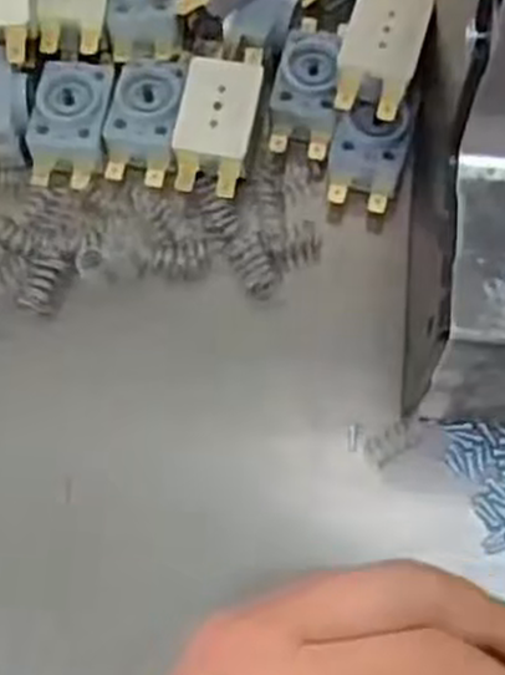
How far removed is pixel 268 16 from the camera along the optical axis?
352 millimetres

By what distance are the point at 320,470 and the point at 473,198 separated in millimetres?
106

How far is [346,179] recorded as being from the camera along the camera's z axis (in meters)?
0.34

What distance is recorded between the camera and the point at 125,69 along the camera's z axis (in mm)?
352

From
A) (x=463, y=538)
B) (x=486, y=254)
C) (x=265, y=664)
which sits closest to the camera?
(x=265, y=664)

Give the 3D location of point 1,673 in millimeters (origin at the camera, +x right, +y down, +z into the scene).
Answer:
(-76, 102, 294)

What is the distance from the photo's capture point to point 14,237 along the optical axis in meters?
0.34

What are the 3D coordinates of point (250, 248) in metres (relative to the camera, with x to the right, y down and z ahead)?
(-0.001, -0.031, 0.336)

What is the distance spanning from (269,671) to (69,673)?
10.2 centimetres

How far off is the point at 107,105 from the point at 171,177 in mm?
35

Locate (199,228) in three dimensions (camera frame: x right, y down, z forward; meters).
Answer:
(-0.019, -0.039, 0.342)

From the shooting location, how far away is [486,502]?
305mm

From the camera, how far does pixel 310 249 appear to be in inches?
13.46

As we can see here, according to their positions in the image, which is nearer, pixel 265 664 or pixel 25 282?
pixel 265 664

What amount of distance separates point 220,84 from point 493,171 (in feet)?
0.40

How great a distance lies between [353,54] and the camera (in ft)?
1.08

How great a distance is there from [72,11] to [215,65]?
0.06 metres

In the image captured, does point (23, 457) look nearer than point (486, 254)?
No

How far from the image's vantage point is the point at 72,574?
1.005 ft

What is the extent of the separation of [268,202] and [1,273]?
3.82 inches

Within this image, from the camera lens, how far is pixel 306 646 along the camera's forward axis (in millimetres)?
222

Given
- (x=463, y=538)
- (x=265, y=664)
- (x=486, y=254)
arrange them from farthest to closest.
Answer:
(x=463, y=538), (x=486, y=254), (x=265, y=664)

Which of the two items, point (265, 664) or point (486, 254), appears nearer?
point (265, 664)
